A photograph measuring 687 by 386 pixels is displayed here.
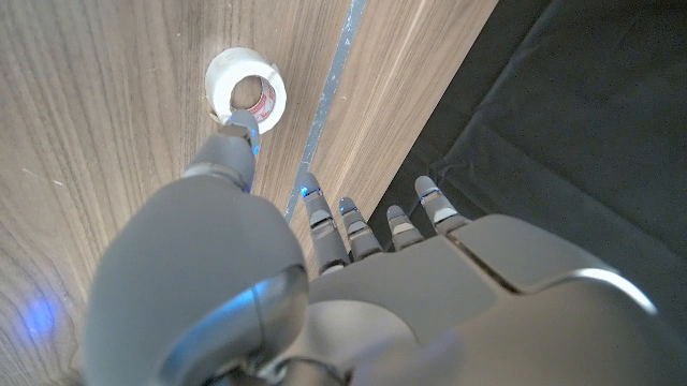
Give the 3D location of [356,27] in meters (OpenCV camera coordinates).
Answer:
(0.020, -0.171, 0.258)

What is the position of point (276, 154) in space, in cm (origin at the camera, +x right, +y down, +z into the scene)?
(-7.9, -5.2, 30.6)

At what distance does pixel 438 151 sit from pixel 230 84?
0.386 m

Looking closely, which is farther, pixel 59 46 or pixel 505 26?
pixel 505 26

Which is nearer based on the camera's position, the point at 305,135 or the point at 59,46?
the point at 59,46

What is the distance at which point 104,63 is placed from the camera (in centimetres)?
16.7

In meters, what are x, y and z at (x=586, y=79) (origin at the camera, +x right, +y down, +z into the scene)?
(0.313, -0.138, 0.302)

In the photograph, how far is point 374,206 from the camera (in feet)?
1.906

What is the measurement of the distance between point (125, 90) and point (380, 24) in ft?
0.830

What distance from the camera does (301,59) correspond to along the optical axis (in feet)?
0.804

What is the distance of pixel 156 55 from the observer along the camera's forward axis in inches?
7.06

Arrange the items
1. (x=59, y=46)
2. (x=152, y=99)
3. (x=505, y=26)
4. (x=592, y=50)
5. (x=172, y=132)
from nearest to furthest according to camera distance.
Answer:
(x=59, y=46) < (x=152, y=99) < (x=172, y=132) < (x=592, y=50) < (x=505, y=26)

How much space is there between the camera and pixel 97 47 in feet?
0.526

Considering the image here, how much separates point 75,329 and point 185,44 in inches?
13.68

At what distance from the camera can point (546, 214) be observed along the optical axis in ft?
1.159

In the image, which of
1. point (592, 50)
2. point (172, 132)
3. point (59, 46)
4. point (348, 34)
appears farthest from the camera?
point (592, 50)

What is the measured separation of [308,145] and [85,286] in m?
0.295

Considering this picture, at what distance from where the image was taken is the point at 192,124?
0.225m

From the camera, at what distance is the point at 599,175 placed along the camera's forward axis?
307mm

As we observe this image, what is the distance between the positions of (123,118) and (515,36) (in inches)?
19.11

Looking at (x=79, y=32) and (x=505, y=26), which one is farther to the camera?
(x=505, y=26)

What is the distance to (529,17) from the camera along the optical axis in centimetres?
33.6

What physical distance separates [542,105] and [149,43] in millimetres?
456
